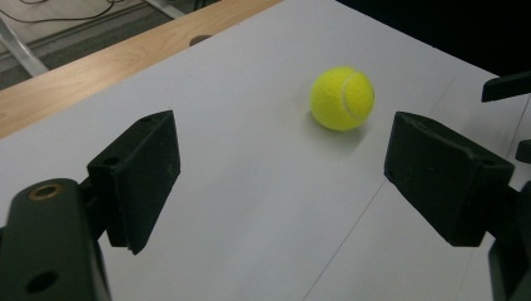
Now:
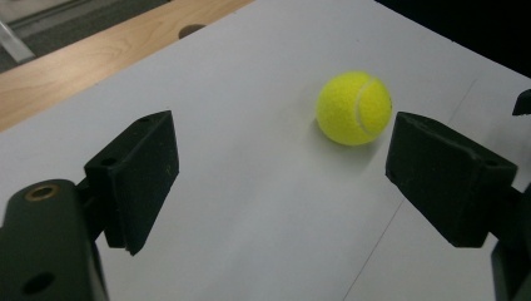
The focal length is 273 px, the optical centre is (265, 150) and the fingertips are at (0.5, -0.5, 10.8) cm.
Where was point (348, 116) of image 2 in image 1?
[336, 101]
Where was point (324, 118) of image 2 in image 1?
[316, 105]
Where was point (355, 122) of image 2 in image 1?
[341, 107]
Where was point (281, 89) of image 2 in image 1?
[279, 86]
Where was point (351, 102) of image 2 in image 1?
[338, 90]
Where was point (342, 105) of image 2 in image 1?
[331, 93]
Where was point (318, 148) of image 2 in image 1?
[313, 135]
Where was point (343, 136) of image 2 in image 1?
[333, 121]
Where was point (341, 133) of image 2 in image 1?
[331, 118]
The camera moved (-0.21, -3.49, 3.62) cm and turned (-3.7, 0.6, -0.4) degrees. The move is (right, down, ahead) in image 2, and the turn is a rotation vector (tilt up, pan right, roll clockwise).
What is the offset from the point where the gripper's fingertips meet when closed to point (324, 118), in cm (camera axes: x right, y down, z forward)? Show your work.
Match in image 1: (316, 105)
Lens distortion: small
Without the rotation = (316, 105) rotated by (3.7, -0.6, 0.4) degrees = (314, 87)
Shift in y = 87 − 118 = -31 px
Pixels from centre = 87 − 150 = -63 px
Depth = (focal length × move down − pixels from centre × move ahead) ÷ shift = (273 × (-3.49) − (-63) × 3.62) ÷ (-31) = (-952.77 − (-228.06)) ÷ (-31) = -724.71 ÷ (-31) = 23.4 cm
Right of the camera = (x − centre x) × depth ÷ focal length = (324 − 265) × 23.4 ÷ 273 = 5.1 cm
Down from the camera = (y − centre y) × depth ÷ focal length = (118 − 150) × 23.4 ÷ 273 = -2.7 cm
Offset = (right, down, depth) − fingertips = (5.1, -2.7, 23.4) − (0.5, -0.5, 10.8) = (4.6, -2.2, 12.6) cm
Is that point where the fingertips would close? no
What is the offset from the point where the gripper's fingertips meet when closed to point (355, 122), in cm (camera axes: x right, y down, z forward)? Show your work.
Match in image 1: (341, 107)
Lens distortion: small
Without the rotation = (341, 107) rotated by (3.7, -0.6, 0.4) degrees = (339, 89)
Shift in y = 89 − 122 = -33 px
Pixels from centre = 89 − 150 = -61 px
Depth = (focal length × move down − pixels from centre × move ahead) ÷ shift = (273 × (-3.49) − (-61) × 3.62) ÷ (-33) = (-952.77 − (-220.82)) ÷ (-33) = -731.95 ÷ (-33) = 22.2 cm
Right of the camera = (x − centre x) × depth ÷ focal length = (355 − 265) × 22.2 ÷ 273 = 7.3 cm
Down from the camera = (y − centre y) × depth ÷ focal length = (122 − 150) × 22.2 ÷ 273 = -2.3 cm
Offset = (right, down, depth) − fingertips = (7.3, -2.3, 22.2) − (0.5, -0.5, 10.8) = (6.8, -1.8, 11.4) cm
Is that point where the fingertips would close? no
